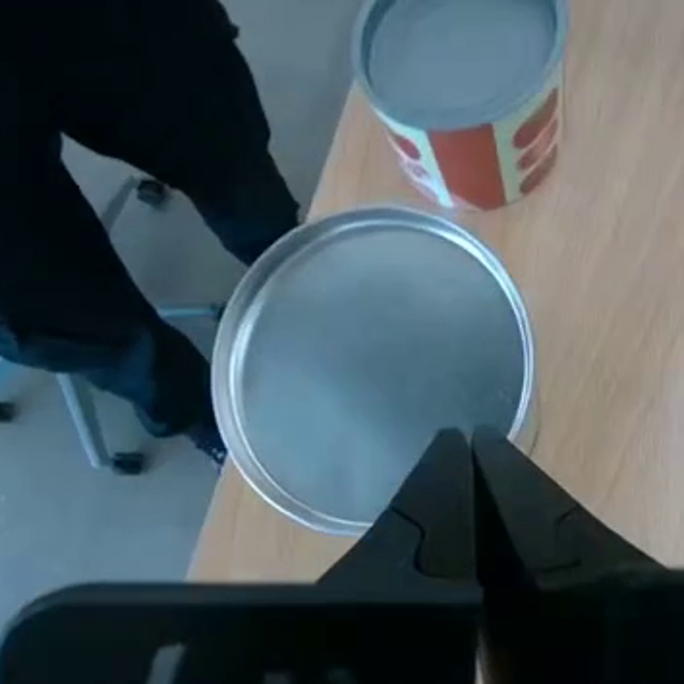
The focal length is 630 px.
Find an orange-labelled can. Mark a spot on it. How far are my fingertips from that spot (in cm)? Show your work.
Where the fingertips would meet: at (454, 461), depth: about 10.9 cm
Orange-labelled can: at (460, 97), depth: about 17.9 cm
Ahead = object depth - fingertip depth = 17.9 - 10.9 = 7.0 cm
Right of the fingertips: about 0.9 cm
Down from the fingertips: about -9.2 cm
Total distance = sqrt(ahead^2 + right^2 + down^2) = sqrt(7.0^2 + 0.9^2 + (-9.2)^2) = 11.6 cm
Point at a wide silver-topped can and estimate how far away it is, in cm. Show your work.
Location: (373, 364)
Opposite edges: (228, 442), (506, 271)
Size in the image = sqrt((506 - 228)^2 + (442 - 271)^2) = 326 px
Real size: about 6.7 cm
Distance = focal length * real size / size in the image = 630 * 6.7 / 326 = 12.9 cm
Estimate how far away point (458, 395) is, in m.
0.13
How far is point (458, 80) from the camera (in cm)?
18.0
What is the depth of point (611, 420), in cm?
19.9
